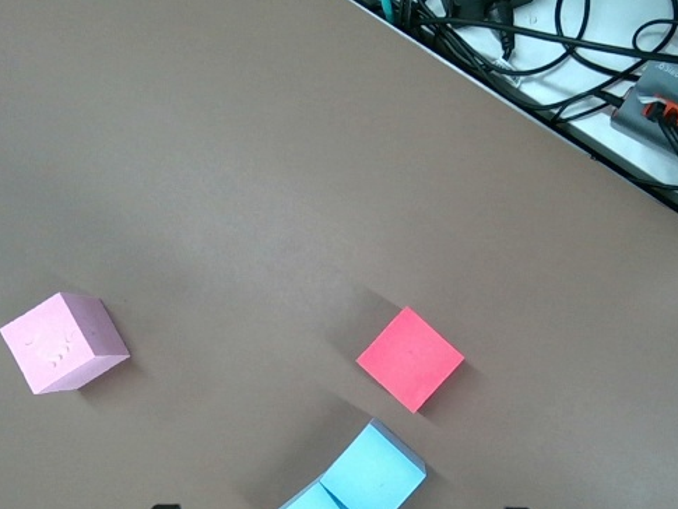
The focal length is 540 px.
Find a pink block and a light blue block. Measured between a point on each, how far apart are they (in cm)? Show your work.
Pink block: pixel (66, 341), depth ≈ 43.8 cm
Light blue block: pixel (373, 477), depth ≈ 42.2 cm
Offset across the image ≈ 27.2 cm
Depth offset = 43.8 - 42.2 = 1.6 cm
Straight-line distance = √(offset across the image² + depth offset²) = √(27.2² + 1.6²) = 27.2 cm
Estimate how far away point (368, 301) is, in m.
0.487
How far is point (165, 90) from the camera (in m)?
0.504
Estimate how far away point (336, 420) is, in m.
0.484
